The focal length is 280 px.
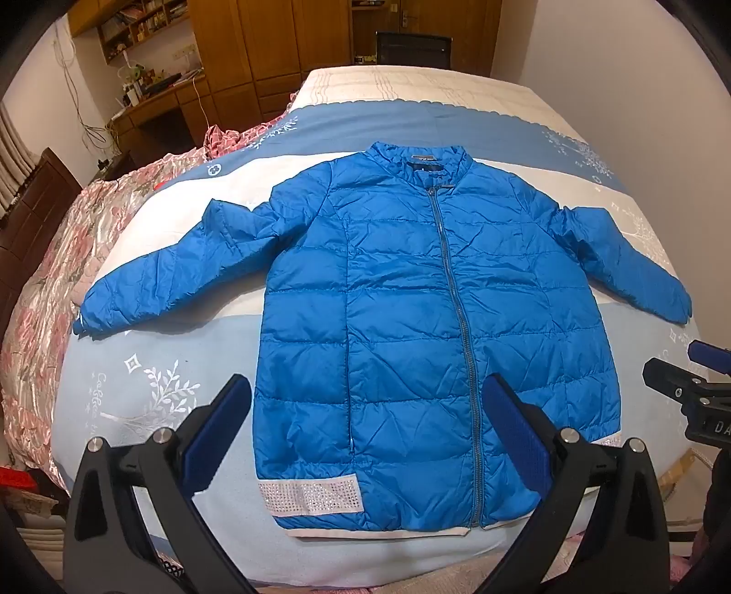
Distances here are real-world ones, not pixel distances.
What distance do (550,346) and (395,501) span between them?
0.815 feet

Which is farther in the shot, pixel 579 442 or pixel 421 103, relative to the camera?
pixel 421 103

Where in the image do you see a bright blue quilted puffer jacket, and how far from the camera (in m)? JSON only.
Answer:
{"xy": [410, 320], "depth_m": 0.315}

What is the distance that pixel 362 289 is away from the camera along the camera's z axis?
1.104 ft

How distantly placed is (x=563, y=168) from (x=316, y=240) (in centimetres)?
62.2

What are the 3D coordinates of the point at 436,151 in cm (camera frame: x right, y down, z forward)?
(13.5, -29.6, 48.2)

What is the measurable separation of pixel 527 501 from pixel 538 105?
1227 mm

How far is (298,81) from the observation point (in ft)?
4.753

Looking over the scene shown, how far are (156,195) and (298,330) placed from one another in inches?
21.87

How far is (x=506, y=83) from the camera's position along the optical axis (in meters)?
0.851

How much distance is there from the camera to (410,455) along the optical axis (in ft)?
0.798

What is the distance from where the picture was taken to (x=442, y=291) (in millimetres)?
332

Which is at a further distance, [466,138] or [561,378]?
[466,138]

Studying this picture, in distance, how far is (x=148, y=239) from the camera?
0.432 metres

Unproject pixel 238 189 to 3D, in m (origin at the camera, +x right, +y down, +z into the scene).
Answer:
(-0.242, -0.213, 0.463)

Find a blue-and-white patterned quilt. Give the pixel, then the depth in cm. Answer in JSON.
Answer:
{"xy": [151, 389], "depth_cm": 29.0}

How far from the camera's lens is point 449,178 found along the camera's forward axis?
43.8 centimetres

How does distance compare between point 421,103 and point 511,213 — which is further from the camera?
point 421,103

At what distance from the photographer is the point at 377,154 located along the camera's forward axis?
0.456 meters
